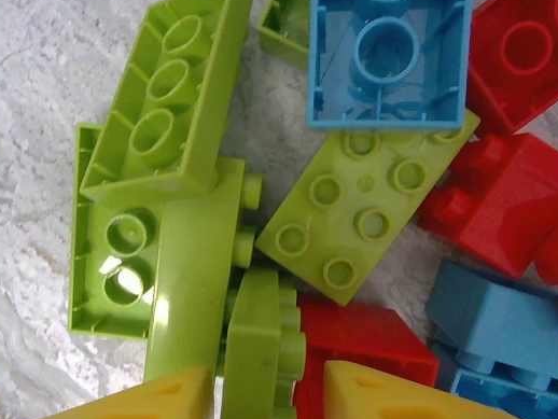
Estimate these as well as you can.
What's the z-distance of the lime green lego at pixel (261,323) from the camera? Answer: 77 mm
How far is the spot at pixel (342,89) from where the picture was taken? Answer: 105 mm
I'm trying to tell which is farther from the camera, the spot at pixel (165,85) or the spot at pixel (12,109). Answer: The spot at pixel (12,109)
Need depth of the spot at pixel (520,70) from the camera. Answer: 111 mm
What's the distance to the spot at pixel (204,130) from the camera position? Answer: 91 mm
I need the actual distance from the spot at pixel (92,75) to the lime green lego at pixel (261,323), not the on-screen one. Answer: 101 mm
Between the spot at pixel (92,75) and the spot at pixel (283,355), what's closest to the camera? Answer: The spot at pixel (283,355)
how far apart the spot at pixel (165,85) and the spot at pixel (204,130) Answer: 25 mm
